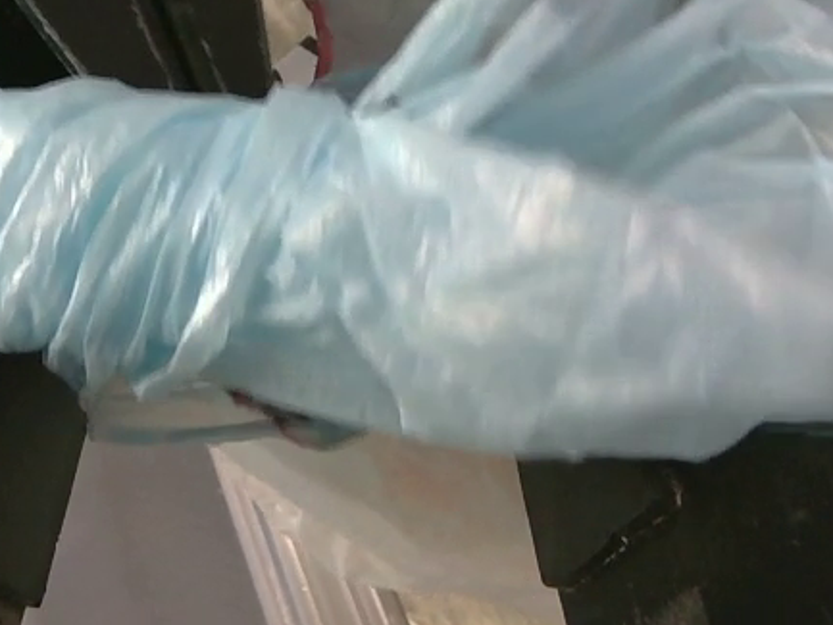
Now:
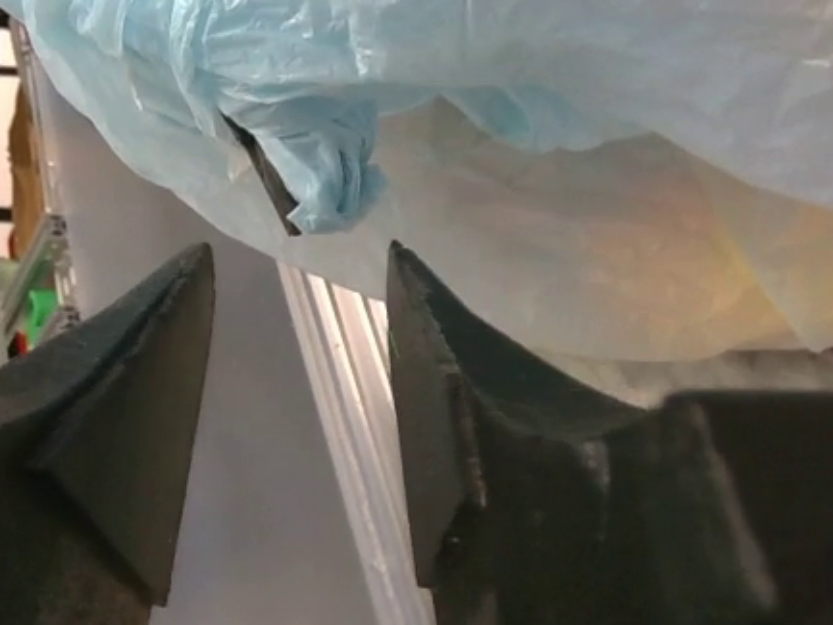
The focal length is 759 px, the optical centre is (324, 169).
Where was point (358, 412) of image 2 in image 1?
[304, 596]
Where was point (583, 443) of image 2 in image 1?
on the gripper
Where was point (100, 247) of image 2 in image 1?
hidden
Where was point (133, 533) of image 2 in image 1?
on the gripper
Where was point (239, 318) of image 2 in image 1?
[159, 478]
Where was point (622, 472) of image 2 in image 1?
on the gripper
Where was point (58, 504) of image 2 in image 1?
on the gripper
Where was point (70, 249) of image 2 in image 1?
out of view
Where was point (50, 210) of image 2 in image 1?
out of view
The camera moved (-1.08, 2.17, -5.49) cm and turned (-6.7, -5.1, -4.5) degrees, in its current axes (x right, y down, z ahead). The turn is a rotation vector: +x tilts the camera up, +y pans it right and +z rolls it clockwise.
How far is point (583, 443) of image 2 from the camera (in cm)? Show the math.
In image 1: it moves with the camera, so can't triangulate
Estimated depth ~ 4.2 cm
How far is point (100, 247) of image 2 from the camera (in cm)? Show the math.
In image 1: hidden, so can't triangulate
Estimated depth ~ 80.9 cm
